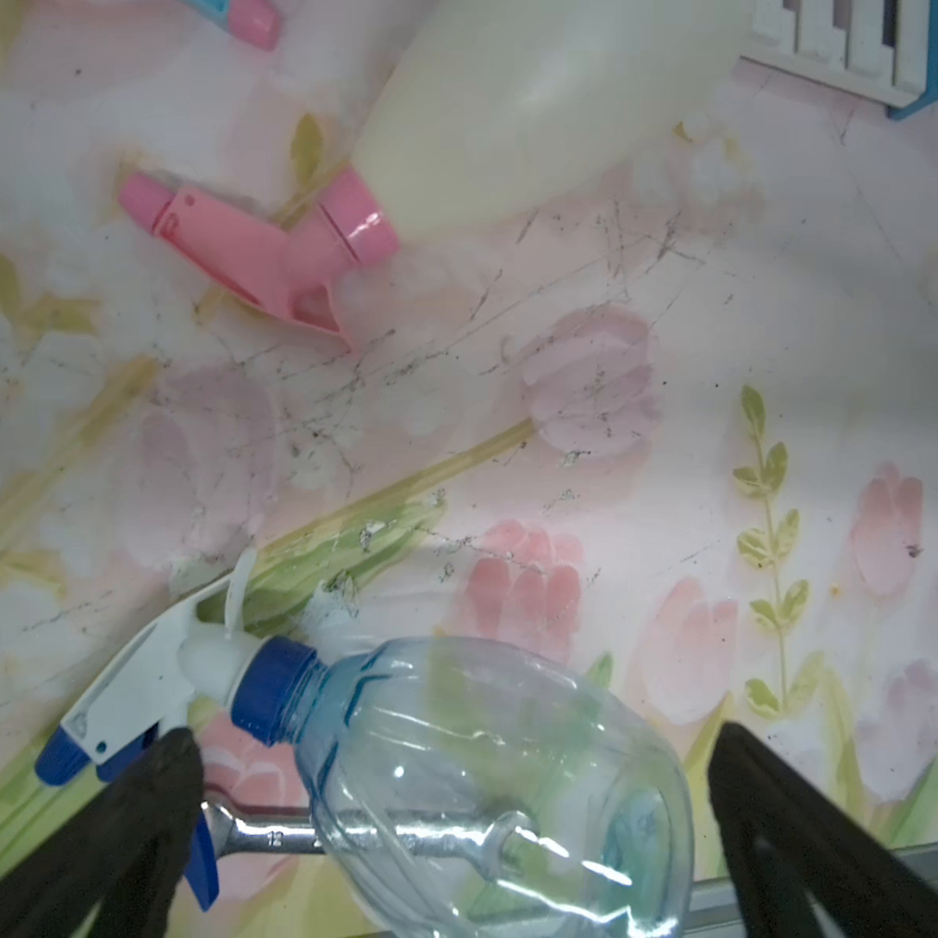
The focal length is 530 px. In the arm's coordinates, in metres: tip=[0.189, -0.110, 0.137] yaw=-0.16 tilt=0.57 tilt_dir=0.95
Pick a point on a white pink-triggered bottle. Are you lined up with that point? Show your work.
White pink-triggered bottle: at (524, 92)
Spot straight below the gripper: (373, 601)
Offset right in the picture ≈ 0.037 m
Offset up in the picture ≈ 0.157 m
Picture right, in the arm's axes = (cos(yaw), sin(yaw)) = (cos(-0.16), sin(-0.16)) = (0.987, -0.159)
Picture up, in the arm's axes = (-sin(yaw), cos(yaw)) = (0.159, 0.987)
Move = offset right × picture right + offset up × picture up = 0.037 × (0.987, -0.159) + 0.157 × (0.159, 0.987) = (0.061, 0.149) m
New position = tip + move = (0.189, -0.110) + (0.061, 0.149) = (0.250, 0.039) m
Length of the move = √(0.061² + 0.149²) = 0.161 m
Lined up (within 0.02 m)? 0.161 ≥ 0.02, so no
